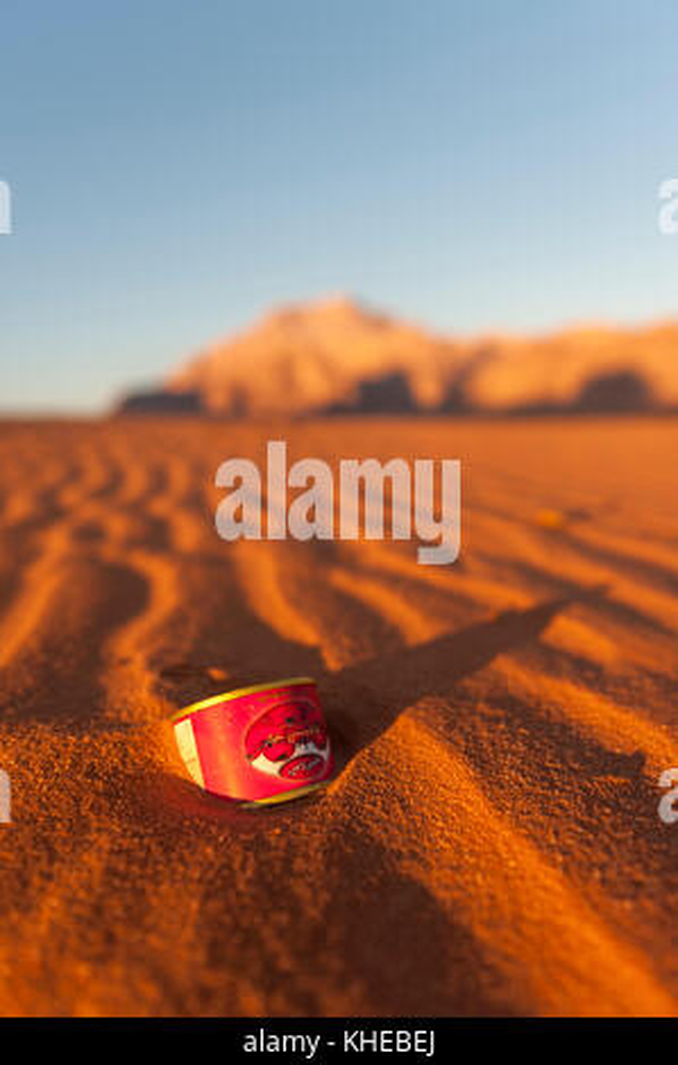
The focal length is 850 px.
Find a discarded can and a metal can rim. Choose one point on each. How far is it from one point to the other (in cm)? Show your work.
Discarded can: pixel (257, 742), depth ≈ 31.8 cm
Metal can rim: pixel (236, 694), depth ≈ 32.1 cm
Offset across the image ≈ 1.9 cm
Depth offset = 32.1 − 31.8 = 0.3 cm
Total distance = √(offset across the image² + depth offset²) = √(1.9² + 0.3²) = 1.9 cm
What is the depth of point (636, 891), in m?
0.274
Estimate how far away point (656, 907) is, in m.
0.268
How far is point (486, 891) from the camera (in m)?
0.278
